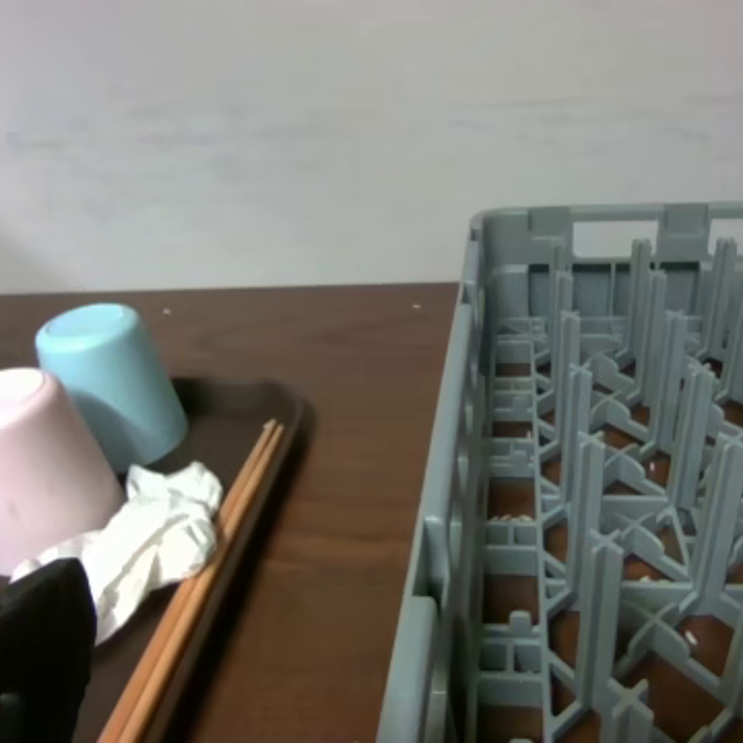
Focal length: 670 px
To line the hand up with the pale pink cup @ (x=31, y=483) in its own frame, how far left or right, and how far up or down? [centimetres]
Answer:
To line the gripper up with the pale pink cup @ (x=31, y=483) in its own frame, it should move 19.5 centimetres to the left and 10.9 centimetres down.
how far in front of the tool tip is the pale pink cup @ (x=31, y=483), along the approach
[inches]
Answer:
Still 7.5 inches.
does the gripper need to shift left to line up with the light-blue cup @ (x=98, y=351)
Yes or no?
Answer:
yes
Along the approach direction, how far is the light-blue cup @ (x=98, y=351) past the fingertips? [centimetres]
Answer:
26.4 centimetres.
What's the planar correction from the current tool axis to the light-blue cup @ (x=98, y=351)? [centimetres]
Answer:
Shift 19.1 centimetres to the left and 7.2 centimetres down.
